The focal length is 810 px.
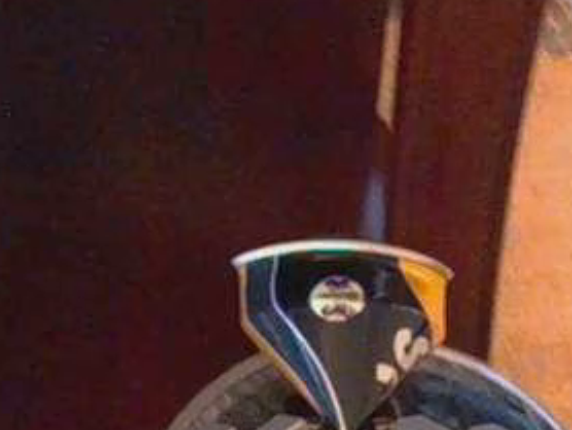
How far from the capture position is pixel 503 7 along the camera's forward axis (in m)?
0.401

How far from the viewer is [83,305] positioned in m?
0.711

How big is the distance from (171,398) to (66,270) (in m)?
0.173

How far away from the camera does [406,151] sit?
44.9cm

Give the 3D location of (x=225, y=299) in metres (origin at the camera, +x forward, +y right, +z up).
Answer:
(0.720, -0.054, -0.075)

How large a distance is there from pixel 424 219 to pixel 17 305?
403 millimetres

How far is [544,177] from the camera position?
96.9 cm

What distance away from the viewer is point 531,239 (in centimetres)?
88.9

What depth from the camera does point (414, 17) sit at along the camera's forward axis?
404mm

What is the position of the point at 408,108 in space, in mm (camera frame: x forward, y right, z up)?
(434, 66, 58)

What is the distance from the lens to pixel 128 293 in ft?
2.368

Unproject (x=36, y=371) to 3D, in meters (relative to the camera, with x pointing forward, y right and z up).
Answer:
(0.658, -0.204, -0.128)

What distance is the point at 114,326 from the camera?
69.4 centimetres

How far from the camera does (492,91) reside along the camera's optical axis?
0.430 metres
